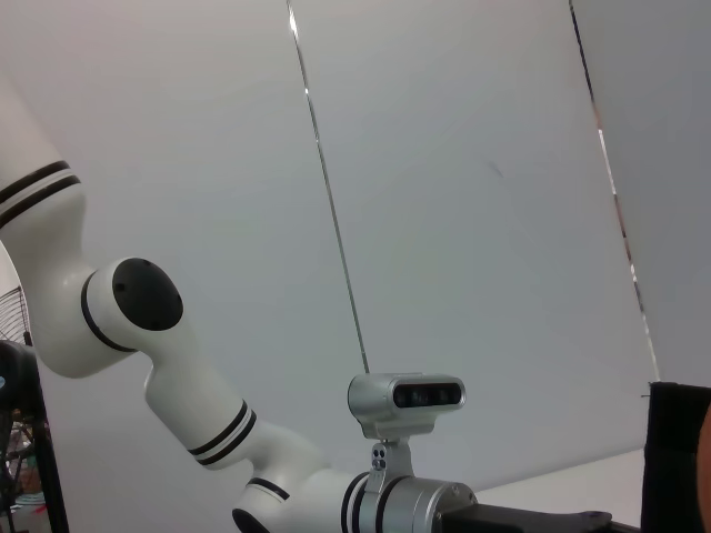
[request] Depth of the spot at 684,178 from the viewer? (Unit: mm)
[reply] 845 millimeters
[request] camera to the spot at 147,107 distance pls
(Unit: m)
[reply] 0.868 meters
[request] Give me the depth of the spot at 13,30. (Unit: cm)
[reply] 84.1 centimeters
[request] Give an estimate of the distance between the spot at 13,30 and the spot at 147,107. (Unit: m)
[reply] 0.182 meters
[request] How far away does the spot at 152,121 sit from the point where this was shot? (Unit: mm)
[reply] 869 millimeters
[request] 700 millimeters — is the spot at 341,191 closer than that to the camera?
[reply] nope
